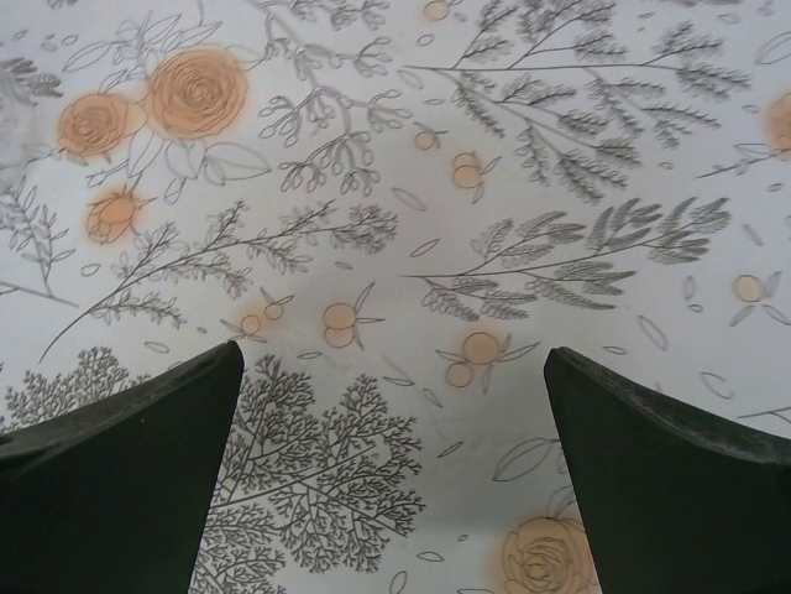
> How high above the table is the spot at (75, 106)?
about 0.0 inches
